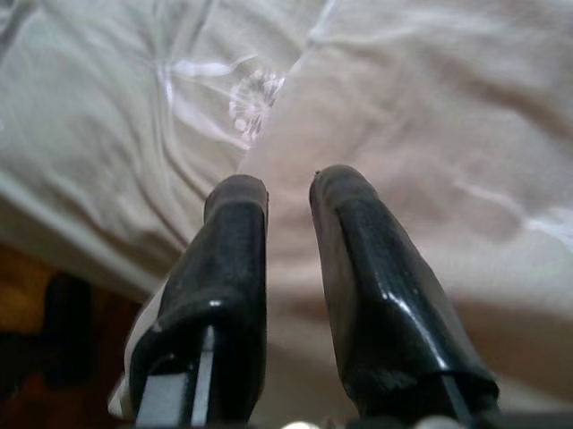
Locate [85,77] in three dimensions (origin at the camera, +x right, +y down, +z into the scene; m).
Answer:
(-0.160, -0.107, 0.290)

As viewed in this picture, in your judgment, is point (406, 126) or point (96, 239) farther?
point (96, 239)

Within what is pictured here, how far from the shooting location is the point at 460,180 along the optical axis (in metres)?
0.15

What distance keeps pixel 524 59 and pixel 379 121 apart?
61 mm

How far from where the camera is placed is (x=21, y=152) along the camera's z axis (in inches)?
10.99

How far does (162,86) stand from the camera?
291 mm

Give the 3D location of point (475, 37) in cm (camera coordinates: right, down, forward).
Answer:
(8.1, -7.2, 14.9)

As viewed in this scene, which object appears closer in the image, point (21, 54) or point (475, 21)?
point (475, 21)

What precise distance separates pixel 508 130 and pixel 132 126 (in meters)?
0.26

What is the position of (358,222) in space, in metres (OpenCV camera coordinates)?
(0.014, 0.002, 0.069)

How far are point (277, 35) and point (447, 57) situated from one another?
18.3 centimetres

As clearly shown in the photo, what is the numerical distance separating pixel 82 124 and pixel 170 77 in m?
0.08

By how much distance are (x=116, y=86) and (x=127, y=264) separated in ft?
0.47

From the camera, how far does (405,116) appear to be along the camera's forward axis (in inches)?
6.27

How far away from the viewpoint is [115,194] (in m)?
0.28

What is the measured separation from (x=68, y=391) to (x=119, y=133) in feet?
2.77

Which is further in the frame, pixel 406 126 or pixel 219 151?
pixel 219 151

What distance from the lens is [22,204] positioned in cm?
27.9

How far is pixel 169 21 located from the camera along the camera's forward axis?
11.80 inches

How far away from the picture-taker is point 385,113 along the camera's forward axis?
0.16 meters

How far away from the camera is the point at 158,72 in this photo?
293mm
